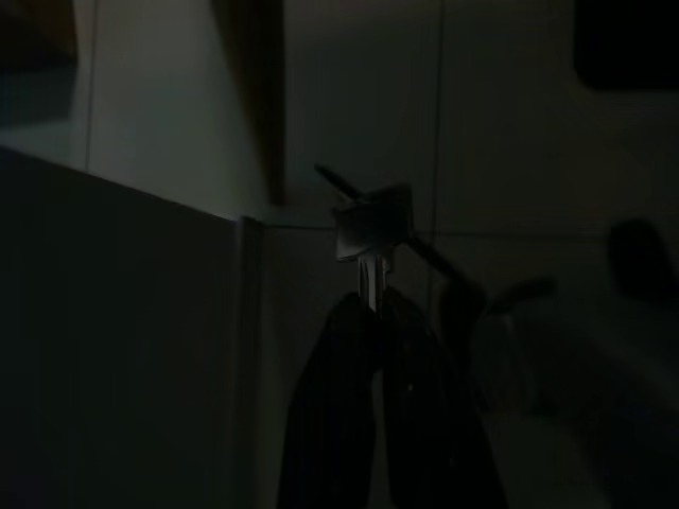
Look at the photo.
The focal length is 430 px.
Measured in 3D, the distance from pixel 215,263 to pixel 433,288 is 13.1 inches.
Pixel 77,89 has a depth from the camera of 30.3 inches.
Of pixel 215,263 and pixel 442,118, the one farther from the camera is pixel 442,118.
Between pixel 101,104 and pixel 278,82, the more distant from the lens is pixel 101,104.
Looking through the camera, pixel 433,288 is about 26.4 inches away.
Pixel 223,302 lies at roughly 22.5 inches from the camera.
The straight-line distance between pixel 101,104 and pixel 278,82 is 21.2 inches.
